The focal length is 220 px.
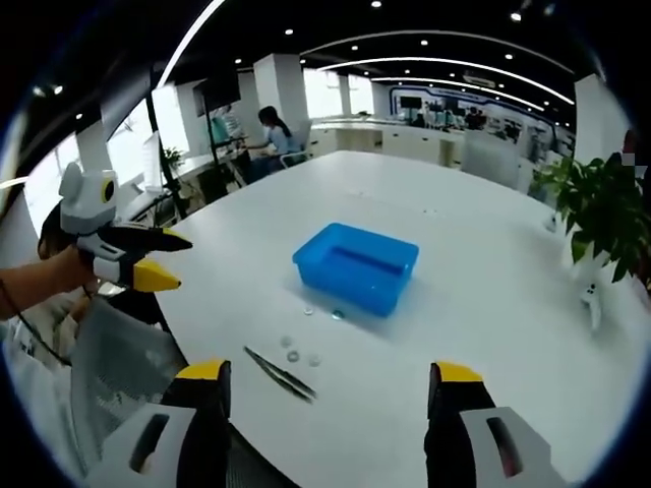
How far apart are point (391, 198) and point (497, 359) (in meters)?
0.490

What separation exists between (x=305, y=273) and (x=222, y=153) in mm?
2102

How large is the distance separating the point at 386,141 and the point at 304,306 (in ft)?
8.502

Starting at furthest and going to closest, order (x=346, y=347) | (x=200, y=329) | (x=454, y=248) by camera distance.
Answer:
(x=454, y=248), (x=200, y=329), (x=346, y=347)

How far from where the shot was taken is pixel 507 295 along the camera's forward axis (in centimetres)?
28.0

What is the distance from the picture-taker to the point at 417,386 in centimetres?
20.3

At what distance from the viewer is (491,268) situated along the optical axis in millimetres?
333

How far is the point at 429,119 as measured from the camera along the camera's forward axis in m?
3.751

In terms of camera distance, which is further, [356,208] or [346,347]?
[356,208]

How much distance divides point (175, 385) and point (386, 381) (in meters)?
0.218

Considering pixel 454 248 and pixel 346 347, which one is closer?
pixel 346 347

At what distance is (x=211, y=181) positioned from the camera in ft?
7.106

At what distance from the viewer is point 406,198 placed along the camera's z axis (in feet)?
1.886

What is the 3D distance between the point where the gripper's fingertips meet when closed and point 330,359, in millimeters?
135

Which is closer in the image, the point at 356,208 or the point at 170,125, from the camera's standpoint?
the point at 356,208

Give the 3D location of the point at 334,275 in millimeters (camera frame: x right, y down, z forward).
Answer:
(8, 22, 293)

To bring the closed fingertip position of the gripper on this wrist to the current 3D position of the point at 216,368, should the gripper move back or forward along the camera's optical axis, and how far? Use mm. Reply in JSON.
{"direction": "back", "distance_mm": 36}

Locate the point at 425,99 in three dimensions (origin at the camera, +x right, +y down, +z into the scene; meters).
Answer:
(2.492, -4.096, 3.969)

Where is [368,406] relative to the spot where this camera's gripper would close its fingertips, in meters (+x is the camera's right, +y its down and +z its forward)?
(0.040, 0.100, 0.069)

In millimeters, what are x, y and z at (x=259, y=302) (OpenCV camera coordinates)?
(-108, 69, 326)

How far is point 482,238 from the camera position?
40.8 centimetres

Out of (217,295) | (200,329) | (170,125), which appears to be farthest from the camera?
(170,125)

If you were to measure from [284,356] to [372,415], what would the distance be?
132mm

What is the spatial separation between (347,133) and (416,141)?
1113 mm

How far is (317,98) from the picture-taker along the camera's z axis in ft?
12.714

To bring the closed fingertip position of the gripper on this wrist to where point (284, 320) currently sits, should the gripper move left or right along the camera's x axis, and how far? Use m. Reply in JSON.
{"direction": "left", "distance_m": 0.067}

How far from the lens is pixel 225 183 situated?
6.412 ft
